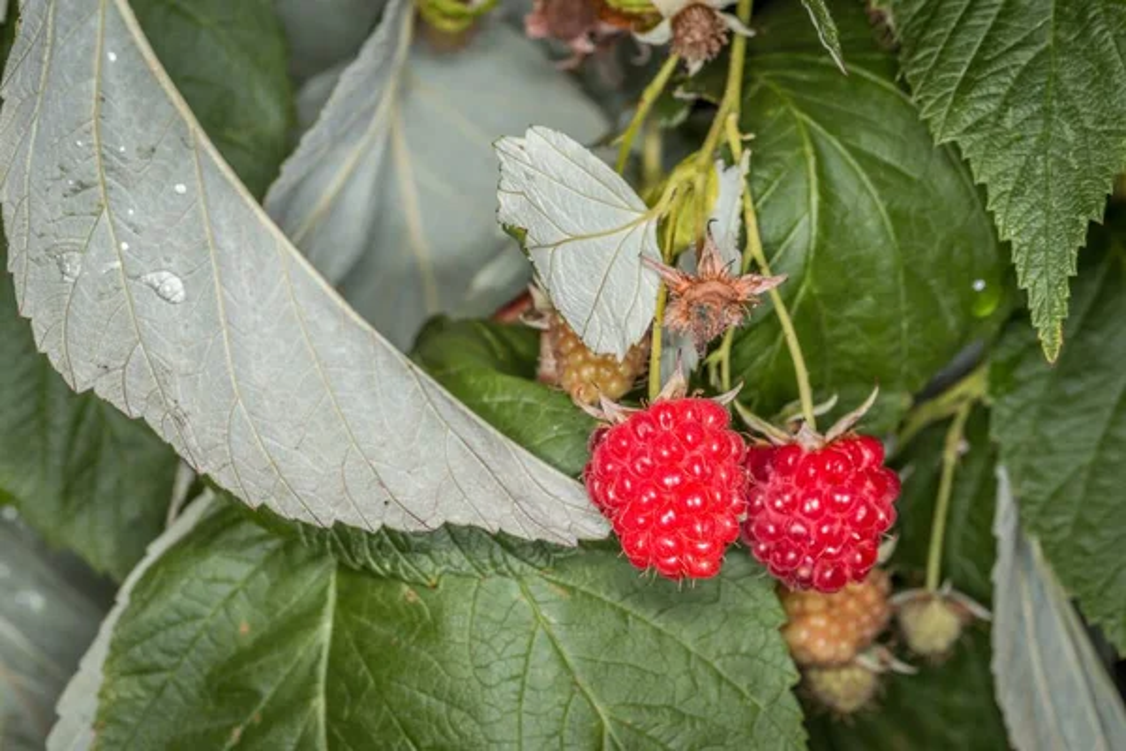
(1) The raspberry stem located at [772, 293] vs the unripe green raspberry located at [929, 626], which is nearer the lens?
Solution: It looks like the raspberry stem is nearer.
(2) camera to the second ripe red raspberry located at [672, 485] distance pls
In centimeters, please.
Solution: It's about 22.4 cm away.
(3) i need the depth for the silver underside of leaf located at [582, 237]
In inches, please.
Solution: I'd say 9.2 in.
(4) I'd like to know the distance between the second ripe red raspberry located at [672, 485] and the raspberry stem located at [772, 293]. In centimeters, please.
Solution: 3.0 cm or so.
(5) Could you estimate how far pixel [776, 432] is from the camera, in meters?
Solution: 0.243 m.
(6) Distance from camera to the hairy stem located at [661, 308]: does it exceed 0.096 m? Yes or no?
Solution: Yes.
